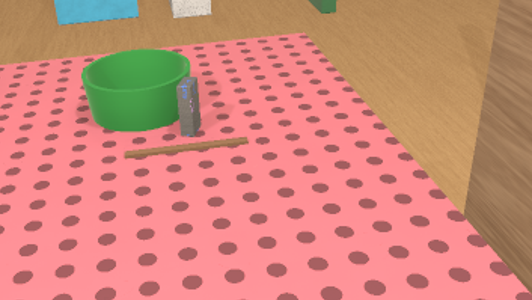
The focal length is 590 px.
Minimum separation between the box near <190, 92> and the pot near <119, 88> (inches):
0.5
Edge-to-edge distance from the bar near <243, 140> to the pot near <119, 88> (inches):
1.7
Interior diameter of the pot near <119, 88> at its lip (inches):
4.3
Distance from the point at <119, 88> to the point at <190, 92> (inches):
6.0
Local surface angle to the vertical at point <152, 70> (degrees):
6
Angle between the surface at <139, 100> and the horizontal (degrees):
85
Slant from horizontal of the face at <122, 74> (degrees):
84
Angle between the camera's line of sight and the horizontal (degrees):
31
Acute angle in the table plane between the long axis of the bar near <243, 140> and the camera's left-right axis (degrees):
13
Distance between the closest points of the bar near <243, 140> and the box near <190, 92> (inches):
0.6
